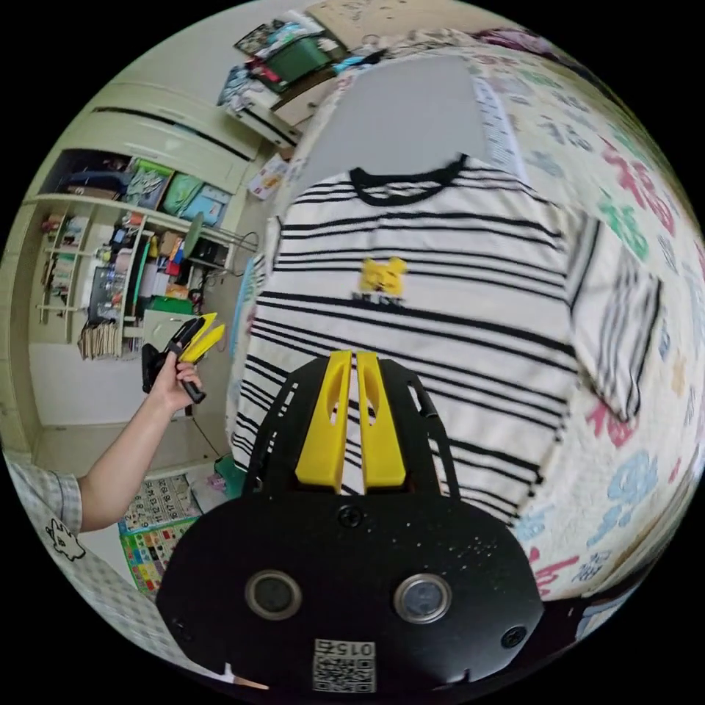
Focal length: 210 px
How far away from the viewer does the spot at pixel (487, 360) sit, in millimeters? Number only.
200
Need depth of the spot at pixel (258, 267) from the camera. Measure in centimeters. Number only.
44.4
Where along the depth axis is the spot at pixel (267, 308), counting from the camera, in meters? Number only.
0.387
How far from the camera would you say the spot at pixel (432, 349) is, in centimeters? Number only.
23.1
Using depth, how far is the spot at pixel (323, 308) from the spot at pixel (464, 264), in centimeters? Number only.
20.8
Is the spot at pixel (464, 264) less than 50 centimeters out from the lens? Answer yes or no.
Yes
